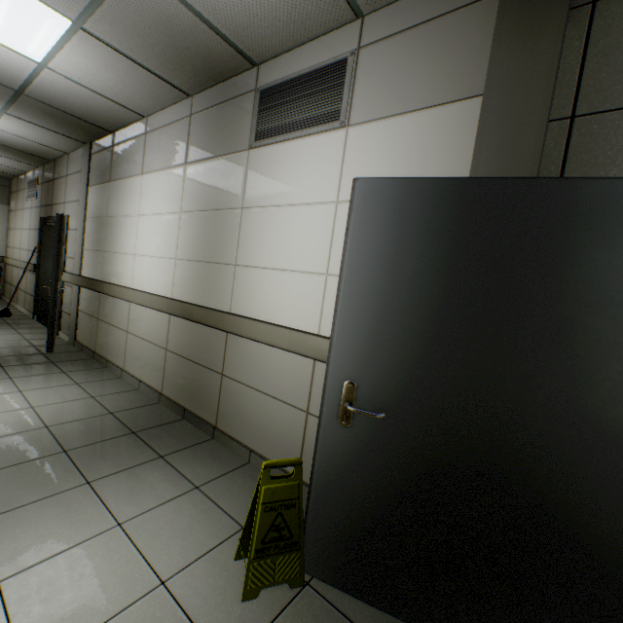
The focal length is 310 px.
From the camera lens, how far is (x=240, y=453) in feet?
8.68

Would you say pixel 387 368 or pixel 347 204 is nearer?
pixel 387 368

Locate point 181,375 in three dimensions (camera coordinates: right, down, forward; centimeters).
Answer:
(-136, 67, 326)

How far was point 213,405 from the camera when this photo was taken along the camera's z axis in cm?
292

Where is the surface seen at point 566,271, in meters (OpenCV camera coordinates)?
(0.98, -0.16, 1.20)

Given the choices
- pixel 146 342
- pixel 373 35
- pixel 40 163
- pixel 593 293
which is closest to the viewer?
pixel 593 293

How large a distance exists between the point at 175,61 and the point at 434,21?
218 cm

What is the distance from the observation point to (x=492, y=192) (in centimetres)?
128

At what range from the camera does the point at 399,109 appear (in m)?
1.88

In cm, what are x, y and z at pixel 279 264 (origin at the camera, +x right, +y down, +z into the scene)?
(-25, -37, 245)

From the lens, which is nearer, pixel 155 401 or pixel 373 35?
pixel 373 35

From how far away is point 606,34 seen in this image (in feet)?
4.37

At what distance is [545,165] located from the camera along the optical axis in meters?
1.45

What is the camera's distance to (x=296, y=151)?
7.79 feet

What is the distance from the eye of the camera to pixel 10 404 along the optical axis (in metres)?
2.99

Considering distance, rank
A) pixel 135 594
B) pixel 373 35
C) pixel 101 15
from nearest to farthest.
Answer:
1. pixel 135 594
2. pixel 373 35
3. pixel 101 15

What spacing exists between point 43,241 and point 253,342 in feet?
22.2

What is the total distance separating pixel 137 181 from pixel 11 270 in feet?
24.1

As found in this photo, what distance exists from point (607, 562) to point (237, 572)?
161 cm

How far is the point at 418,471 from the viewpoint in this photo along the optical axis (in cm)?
141

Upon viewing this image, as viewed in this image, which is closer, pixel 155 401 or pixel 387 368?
pixel 387 368

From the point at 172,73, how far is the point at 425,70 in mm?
2380

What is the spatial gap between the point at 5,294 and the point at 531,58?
12.1 meters
